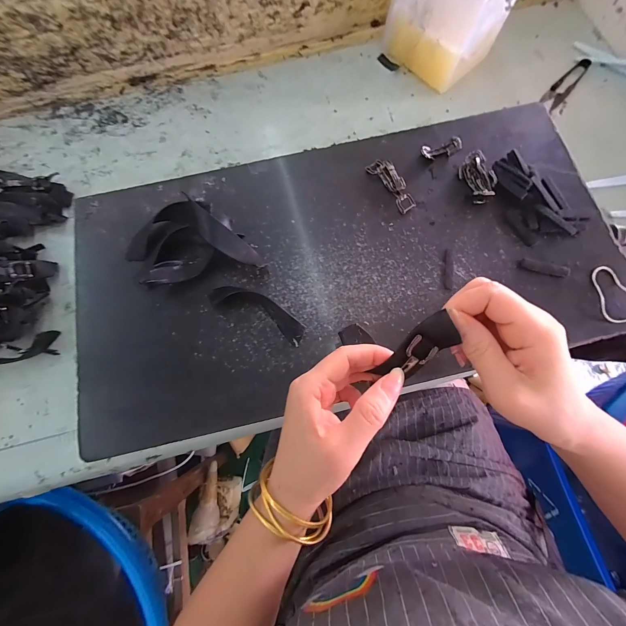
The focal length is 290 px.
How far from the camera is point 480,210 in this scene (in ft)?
1.063

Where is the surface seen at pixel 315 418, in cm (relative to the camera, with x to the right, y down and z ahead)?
(0.2, 6.6, 18.2)

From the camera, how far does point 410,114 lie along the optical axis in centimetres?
39.6

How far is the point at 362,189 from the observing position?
0.340m

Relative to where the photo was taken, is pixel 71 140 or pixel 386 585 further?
pixel 71 140

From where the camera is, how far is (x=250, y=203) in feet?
1.114

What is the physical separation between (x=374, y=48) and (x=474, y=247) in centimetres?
35.7

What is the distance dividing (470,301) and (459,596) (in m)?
0.175

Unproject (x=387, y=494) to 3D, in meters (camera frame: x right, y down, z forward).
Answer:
(0.085, 0.204, 0.325)

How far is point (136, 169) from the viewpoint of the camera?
0.396 meters

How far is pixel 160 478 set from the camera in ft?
2.456

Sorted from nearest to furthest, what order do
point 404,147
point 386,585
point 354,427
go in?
point 354,427 → point 386,585 → point 404,147

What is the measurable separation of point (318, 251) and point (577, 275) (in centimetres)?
28.1

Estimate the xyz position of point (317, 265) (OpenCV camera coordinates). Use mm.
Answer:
(6, -53, 319)

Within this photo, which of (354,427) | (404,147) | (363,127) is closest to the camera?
(354,427)

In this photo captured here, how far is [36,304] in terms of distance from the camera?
0.342m

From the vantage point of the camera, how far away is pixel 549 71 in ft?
1.324

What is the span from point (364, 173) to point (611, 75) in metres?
0.406

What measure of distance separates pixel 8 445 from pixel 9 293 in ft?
0.525

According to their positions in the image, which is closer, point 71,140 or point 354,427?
point 354,427

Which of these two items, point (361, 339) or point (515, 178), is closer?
point (361, 339)

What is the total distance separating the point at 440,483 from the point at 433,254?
0.265 m

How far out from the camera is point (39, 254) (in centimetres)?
35.7
